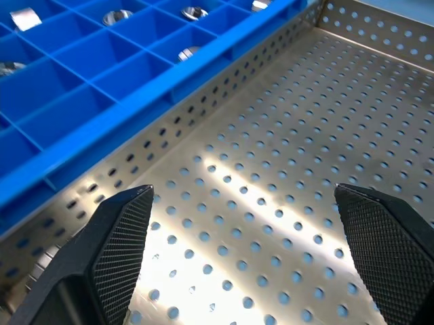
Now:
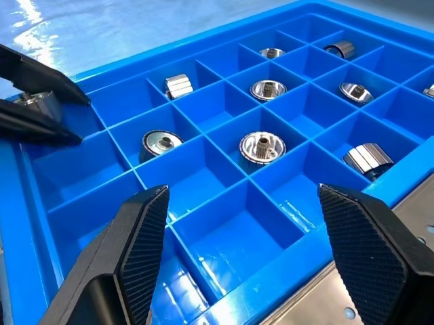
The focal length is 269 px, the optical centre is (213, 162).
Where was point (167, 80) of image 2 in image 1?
[12, 14]
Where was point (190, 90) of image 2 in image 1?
[38, 22]
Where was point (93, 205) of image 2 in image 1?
out of view
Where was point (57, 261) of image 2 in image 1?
out of view
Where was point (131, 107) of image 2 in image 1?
out of view
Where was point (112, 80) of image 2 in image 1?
out of view
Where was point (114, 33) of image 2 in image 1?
out of view
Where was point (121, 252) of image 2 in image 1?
on the gripper
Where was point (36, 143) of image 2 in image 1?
out of view
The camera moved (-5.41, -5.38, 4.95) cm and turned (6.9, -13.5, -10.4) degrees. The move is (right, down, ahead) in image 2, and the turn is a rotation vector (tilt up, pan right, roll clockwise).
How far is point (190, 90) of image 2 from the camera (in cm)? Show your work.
In image 1: (38, 22)
Lens distortion: small
With the camera's turn undone = (38, 22) rotated by (-6.9, 13.5, 10.4) degrees = (144, 53)
Shift in x = 144 - 190 = -46 px
Pixels from centre = 144 - 213 = -69 px
Depth = (focal length * move right - pixels from centre * move ahead) / shift = (269 * (-5.41) - (-69) * 4.95) / (-46) = (-1455.29 - (-341.55)) / (-46) = -1113.74 / (-46) = 24.2 cm
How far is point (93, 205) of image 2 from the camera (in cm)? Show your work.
In image 1: out of view, so can't triangulate
Depth by eye: about 16.6 cm
